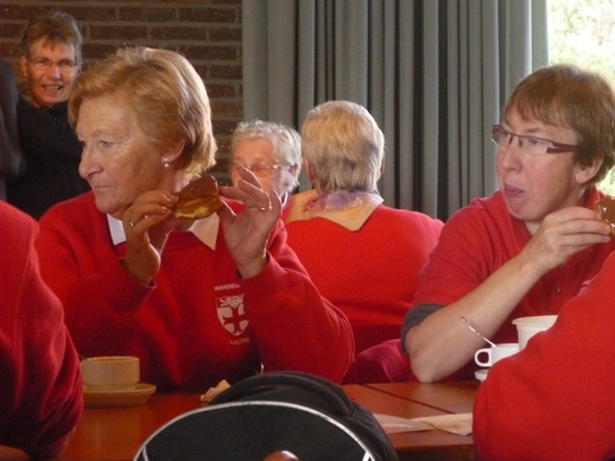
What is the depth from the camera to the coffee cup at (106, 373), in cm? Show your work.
Edges: (81, 373), (139, 372)
Actual size across the line of sight ≈ 8.1 cm
Size in the image = √((139 − 81)² + (373 − 372)²) = 58 px
Focal length ≈ 2060 px
Distance from the camera = focal length × actual size ÷ size in the image = 2060 × 8.1 ÷ 58 = 287.7 cm
